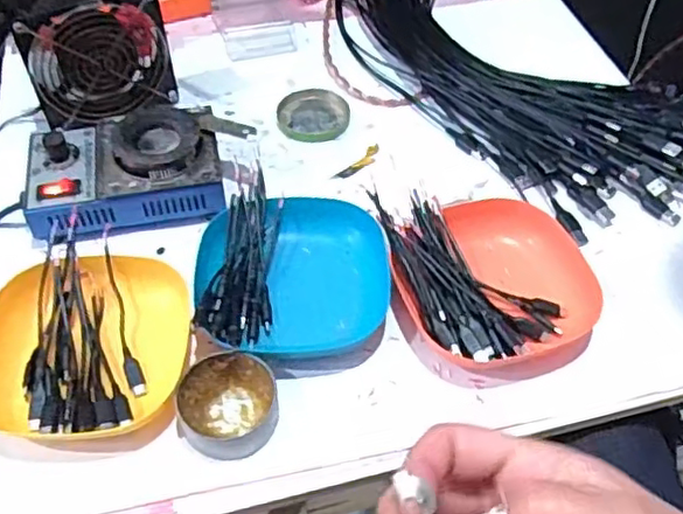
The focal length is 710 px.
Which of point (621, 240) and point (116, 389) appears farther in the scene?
point (621, 240)

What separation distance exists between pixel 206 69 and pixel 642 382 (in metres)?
0.497

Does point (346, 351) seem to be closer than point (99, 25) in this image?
Yes

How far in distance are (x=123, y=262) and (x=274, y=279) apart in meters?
0.112

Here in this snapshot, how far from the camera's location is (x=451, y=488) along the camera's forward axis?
11.45 inches

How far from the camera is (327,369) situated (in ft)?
1.642

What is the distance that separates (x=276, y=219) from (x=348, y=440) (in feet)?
0.602

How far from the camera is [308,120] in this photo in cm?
66.1

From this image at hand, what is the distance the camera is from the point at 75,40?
1.979 feet

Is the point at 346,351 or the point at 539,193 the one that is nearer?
the point at 346,351

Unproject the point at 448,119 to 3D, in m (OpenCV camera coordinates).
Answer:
(0.099, -0.127, 0.657)

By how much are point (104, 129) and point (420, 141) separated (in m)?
0.271

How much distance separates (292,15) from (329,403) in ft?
1.520

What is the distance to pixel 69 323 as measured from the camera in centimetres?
50.5

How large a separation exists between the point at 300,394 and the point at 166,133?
0.241 metres

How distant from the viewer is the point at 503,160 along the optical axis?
623 millimetres

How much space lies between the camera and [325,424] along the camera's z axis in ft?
1.542

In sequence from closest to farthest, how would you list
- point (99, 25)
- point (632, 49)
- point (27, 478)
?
1. point (27, 478)
2. point (99, 25)
3. point (632, 49)

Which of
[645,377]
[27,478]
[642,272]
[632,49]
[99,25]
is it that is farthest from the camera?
[632,49]

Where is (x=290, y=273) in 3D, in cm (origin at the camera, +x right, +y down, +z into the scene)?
(-3.9, 1.3, 54.1)

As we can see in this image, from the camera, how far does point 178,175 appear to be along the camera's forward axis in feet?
1.843

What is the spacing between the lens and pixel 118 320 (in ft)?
1.685

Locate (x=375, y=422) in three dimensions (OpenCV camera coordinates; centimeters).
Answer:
(2.2, 10.9, 47.2)
